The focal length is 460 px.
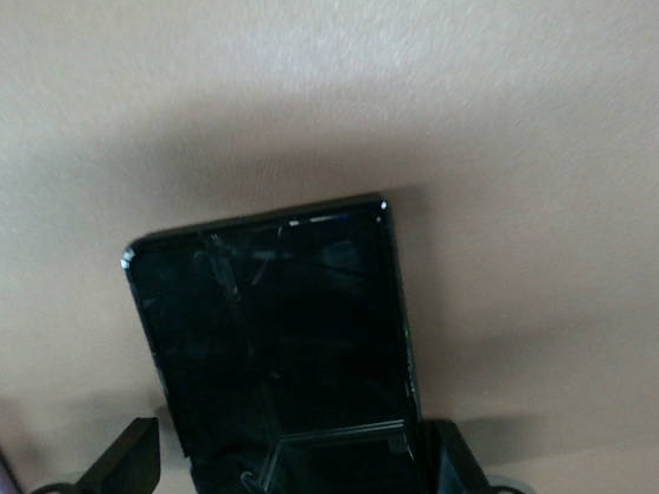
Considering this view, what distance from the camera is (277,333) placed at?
4.74 inches

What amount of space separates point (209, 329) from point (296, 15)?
81mm

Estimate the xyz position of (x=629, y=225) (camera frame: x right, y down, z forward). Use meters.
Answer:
(0.079, -0.006, 0.121)

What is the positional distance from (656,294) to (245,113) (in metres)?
0.12

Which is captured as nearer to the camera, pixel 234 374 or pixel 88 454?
pixel 234 374

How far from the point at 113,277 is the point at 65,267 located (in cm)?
1.4

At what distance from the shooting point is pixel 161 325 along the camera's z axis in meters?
0.12

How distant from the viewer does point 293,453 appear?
0.13m

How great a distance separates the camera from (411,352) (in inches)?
4.91

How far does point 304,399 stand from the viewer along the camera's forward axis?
0.413ft

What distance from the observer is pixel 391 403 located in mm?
126

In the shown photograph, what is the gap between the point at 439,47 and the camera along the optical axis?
0.11 metres

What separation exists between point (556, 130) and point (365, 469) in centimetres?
10.6

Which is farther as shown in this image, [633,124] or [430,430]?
[430,430]

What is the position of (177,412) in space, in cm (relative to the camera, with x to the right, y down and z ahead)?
(-4.3, 4.7, 12.8)

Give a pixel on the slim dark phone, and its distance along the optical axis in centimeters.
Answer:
(286, 371), 12.3 centimeters

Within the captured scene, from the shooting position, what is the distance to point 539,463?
0.14 metres
